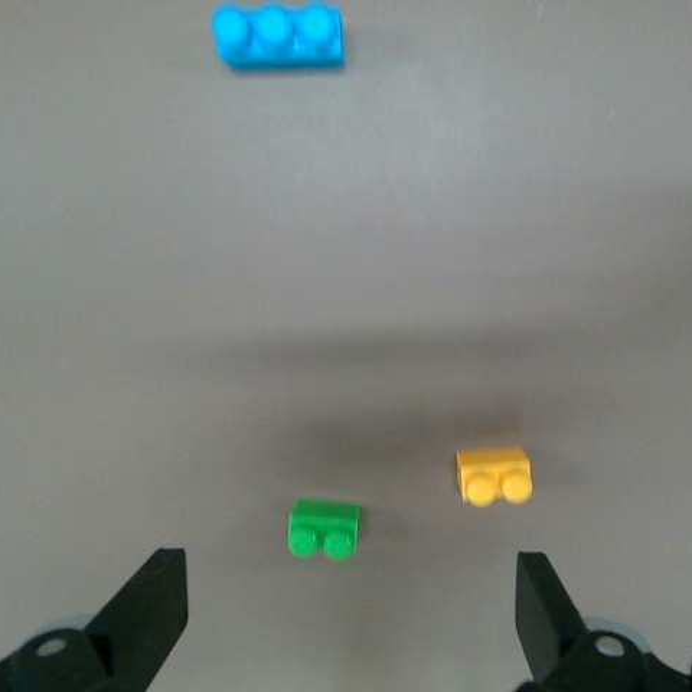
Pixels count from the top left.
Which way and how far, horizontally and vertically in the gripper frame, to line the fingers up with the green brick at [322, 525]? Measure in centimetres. The in-plane displacement from the gripper axis to the green brick at [322, 525] amounts to 5 centimetres left and 12 centimetres down.
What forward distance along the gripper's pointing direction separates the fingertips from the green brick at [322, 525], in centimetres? The approach-axis offset between the TCP and the green brick at [322, 525] is 33 centimetres.
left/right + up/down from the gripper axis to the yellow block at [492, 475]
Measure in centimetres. To line the gripper up with the yellow block at [492, 475] in its own frame, it should move 10 centimetres right and 8 centimetres down.
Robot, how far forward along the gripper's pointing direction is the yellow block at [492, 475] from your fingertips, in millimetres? The yellow block at [492, 475] lies ahead of the gripper tips, along the gripper axis, by 326 millimetres.
